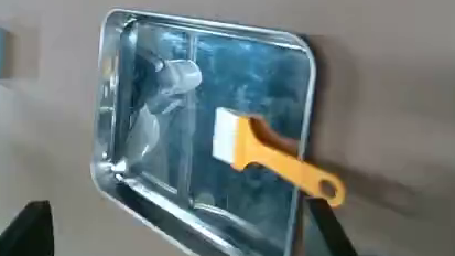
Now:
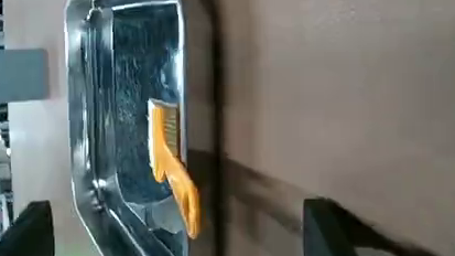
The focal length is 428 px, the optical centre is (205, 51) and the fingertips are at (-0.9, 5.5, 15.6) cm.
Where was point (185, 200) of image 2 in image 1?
[322, 184]
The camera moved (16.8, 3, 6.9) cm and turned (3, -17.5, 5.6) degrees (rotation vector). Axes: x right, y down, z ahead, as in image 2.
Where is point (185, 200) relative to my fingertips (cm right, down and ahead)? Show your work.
Match in image 1: (322, 184)
Lens distortion: small
Without the rotation = (322, 184) rotated by (-3, 17.5, -5.6) degrees = (502, 211)
Disparity in x = 502 - 185 = 317 px
Pixels from centre = 502 - 205 = 297 px
Depth = (focal length * move right - pixels from centre * move ahead) / disparity = (428 * 16.8 - 297 * 6.9) / 317 = (7190.4 - 2049.3) / 317 = 5141.1 / 317 = 16.2 cm
Right of the camera = (x - centre x) * depth / focal length = (185 - 205) * 16.2 / 428 = -0.8 cm
Down from the camera = (y - centre y) * depth / focal length = (200 - 51) * 16.2 / 428 = 5.6 cm
From the fingertips = (right, down, depth) - fingertips = (-0.8, 5.6, 16.2) - (-0.9, 5.5, 15.6) = (0.1, 0.1, 0.6) cm
If I closed now, would that point be between the fingertips? maybe
